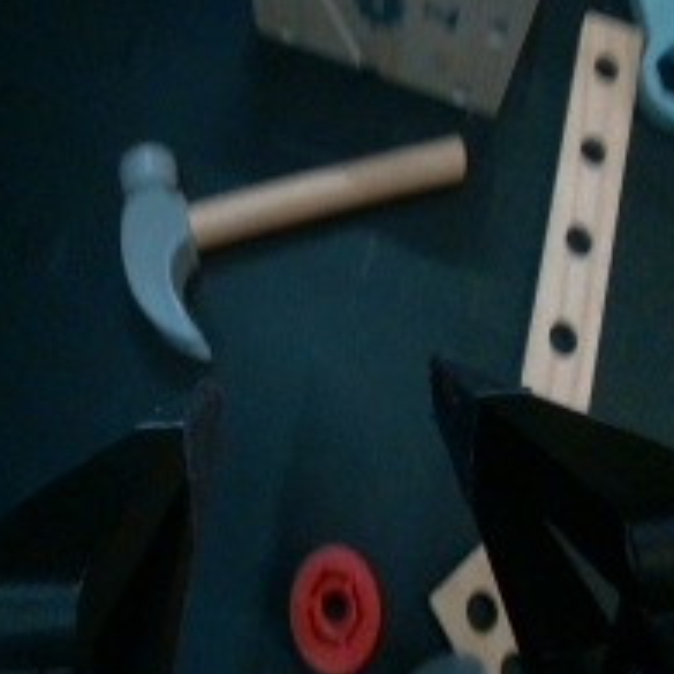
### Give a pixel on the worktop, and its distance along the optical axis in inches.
[12, 278], 7.9 inches

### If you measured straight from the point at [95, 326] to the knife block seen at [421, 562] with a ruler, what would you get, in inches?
I can't find the knife block in this picture.

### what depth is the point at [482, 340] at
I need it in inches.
Somewhere near 7.8 inches.

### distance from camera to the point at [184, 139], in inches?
Roughly 8.3 inches.

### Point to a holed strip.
[575, 226]

